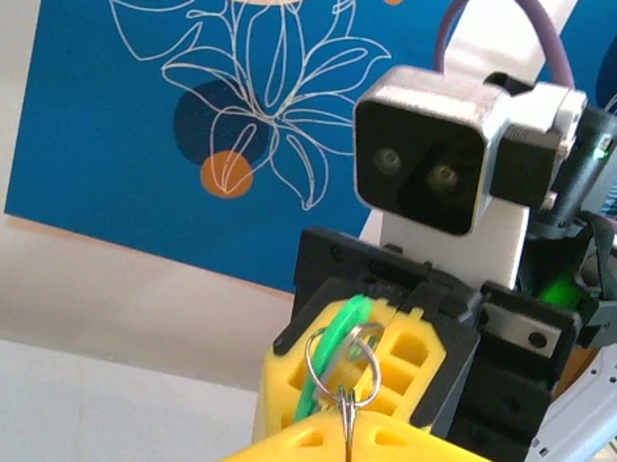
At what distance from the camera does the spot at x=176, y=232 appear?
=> ~65.7 cm
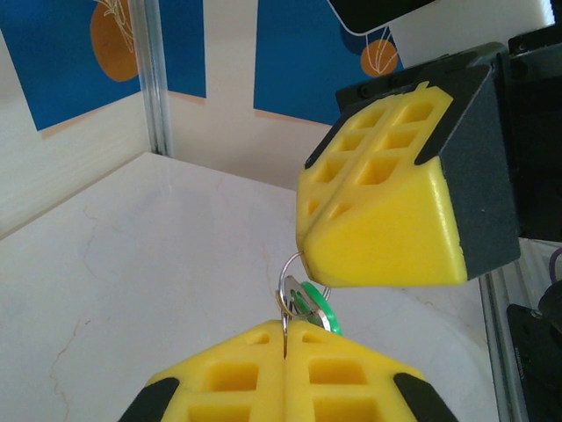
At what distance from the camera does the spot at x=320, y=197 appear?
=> ~10.0 cm
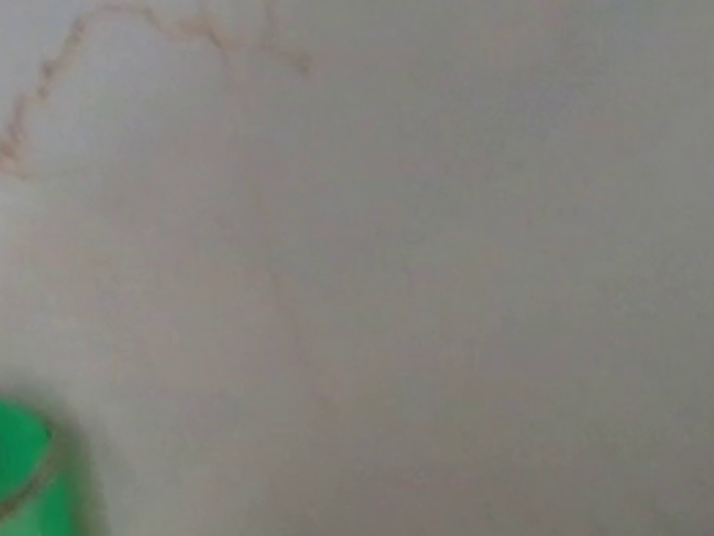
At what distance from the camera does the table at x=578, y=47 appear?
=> ~9.5 cm
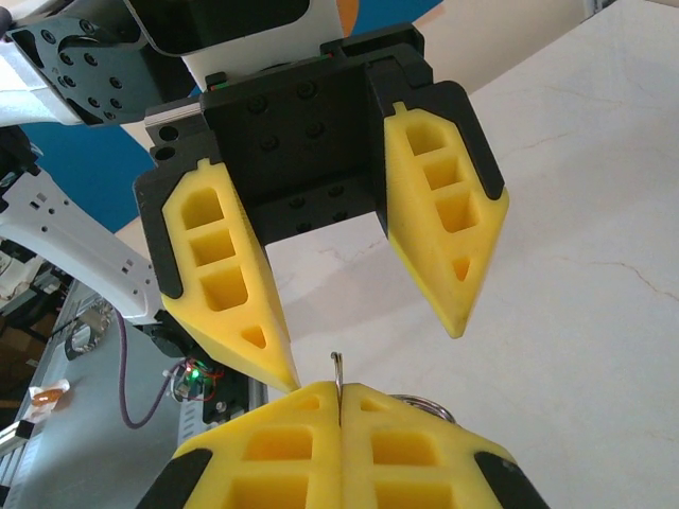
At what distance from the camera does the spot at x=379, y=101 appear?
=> ~12.1 cm
